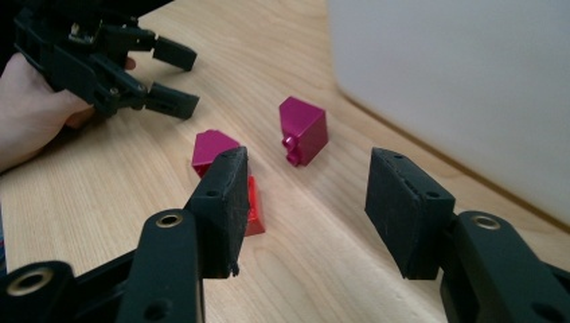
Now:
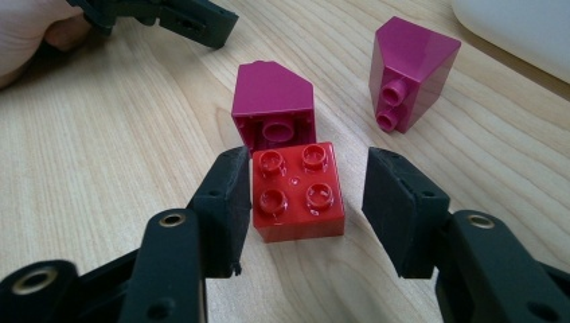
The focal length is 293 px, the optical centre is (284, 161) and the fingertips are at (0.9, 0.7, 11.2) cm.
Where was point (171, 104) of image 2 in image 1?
[155, 160]
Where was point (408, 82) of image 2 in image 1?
[294, 136]
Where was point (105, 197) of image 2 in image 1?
[112, 227]
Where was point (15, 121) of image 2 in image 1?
[42, 182]
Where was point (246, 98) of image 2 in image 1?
[202, 154]
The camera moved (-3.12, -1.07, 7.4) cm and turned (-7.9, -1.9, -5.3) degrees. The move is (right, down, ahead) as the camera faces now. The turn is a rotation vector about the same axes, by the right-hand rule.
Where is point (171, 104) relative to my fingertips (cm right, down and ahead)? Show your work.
Match in image 1: (155, 160)
Lens distortion: small
With the camera's turn undone = (155, 160) rotated by (7.9, 1.9, 5.3) degrees = (167, 108)
Shift in x = 167 - 171 = -4 px, too small to triangulate
Depth ~ 16.6 cm
Right of the camera = (x - centre x) * depth / focal length = (171 - 284) * 16.6 / 293 = -6.4 cm
Down from the camera = (y - centre y) * depth / focal length = (104 - 161) * 16.6 / 293 = -3.2 cm
Offset = (right, down, depth) - fingertips = (-6.4, -3.2, 16.6) - (0.9, 0.7, 11.2) = (-7.3, -3.9, 5.4) cm
Between the fingers? no
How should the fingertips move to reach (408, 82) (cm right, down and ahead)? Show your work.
Match in image 1: (294, 136)
Lens distortion: small
With the camera's turn undone = (294, 136) rotated by (7.9, 1.9, 5.3) degrees = (308, 96)
Shift in x = 308 - 408 = -100 px
Pixels from centre = 308 - 284 = 24 px
Depth = (focal length * move right - pixels from centre * move ahead) / shift = (293 * (-3.12) - 24 * 7.4) / (-100) = (-914.16 - 177.6) / (-100) = -1091.76 / (-100) = 10.9 cm
Right of the camera = (x - centre x) * depth / focal length = (408 - 284) * 10.9 / 293 = 4.6 cm
Down from the camera = (y - centre y) * depth / focal length = (82 - 161) * 10.9 / 293 = -2.9 cm
Offset = (right, down, depth) - fingertips = (4.6, -2.9, 10.9) - (0.9, 0.7, 11.2) = (3.7, -3.6, -0.3) cm
Between the fingers? no
